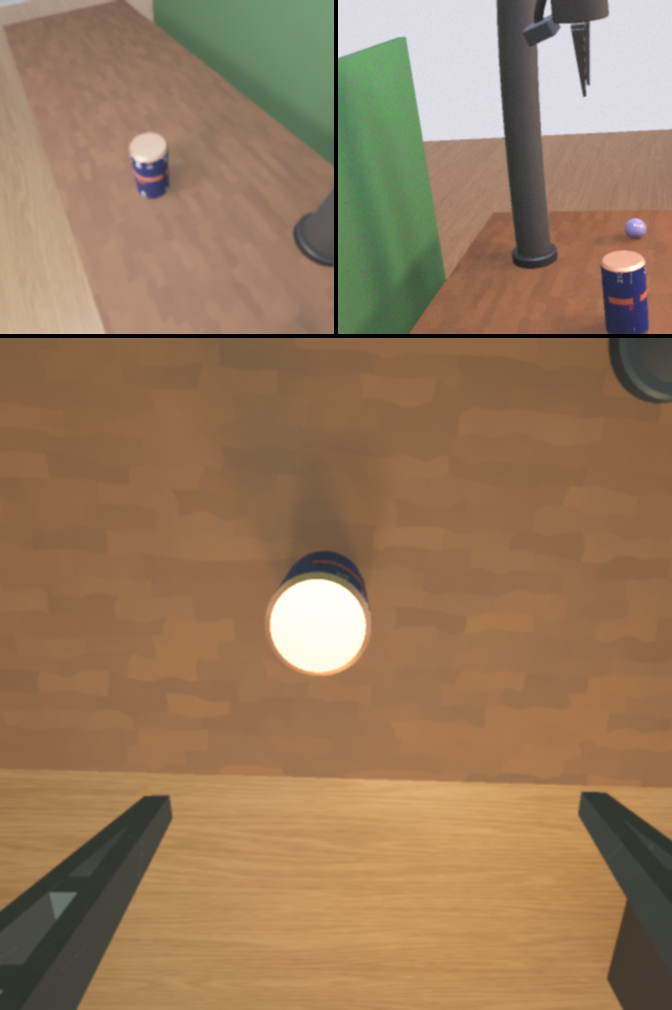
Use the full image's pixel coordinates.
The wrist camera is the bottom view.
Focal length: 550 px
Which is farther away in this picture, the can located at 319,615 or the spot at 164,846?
The spot at 164,846.
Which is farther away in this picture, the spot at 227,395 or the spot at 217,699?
The spot at 217,699.
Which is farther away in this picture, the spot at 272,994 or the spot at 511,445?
The spot at 272,994.
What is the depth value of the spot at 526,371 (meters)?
Roughly 0.401 metres.
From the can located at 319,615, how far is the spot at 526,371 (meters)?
Roughly 0.248 metres.
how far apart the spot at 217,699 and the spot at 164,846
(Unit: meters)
Roughly 1.305 metres.
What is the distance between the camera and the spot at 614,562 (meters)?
Roughly 0.445 metres.
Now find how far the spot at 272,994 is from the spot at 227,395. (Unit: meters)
Roughly 1.882 metres.
